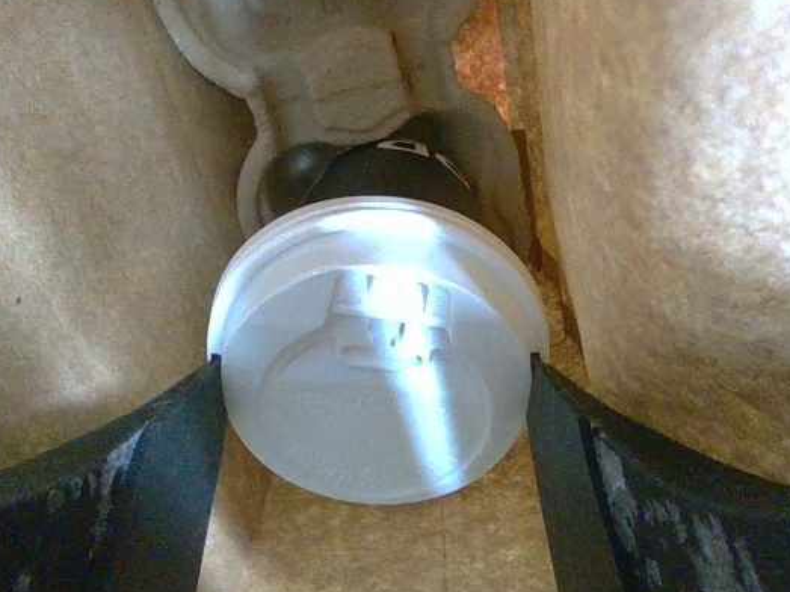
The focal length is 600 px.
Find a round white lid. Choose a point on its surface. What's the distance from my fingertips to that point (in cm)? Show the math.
Where the fingertips would meet: at (377, 376), depth ≈ 14.9 cm
Round white lid: at (378, 325), depth ≈ 14.1 cm
Ahead = object depth - fingertip depth = 14.1 - 14.9 = -0.8 cm
Right of the fingertips ≈ 0.1 cm
Down from the fingertips ≈ -1.3 cm
Straight-line distance = sqrt(ahead^2 + right^2 + down^2) = sqrt((-0.8)^2 + 0.1^2 + (-1.3)^2) = 1.5 cm
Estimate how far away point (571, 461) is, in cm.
10.7
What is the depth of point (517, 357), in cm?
14.2
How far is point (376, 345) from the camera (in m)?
0.142
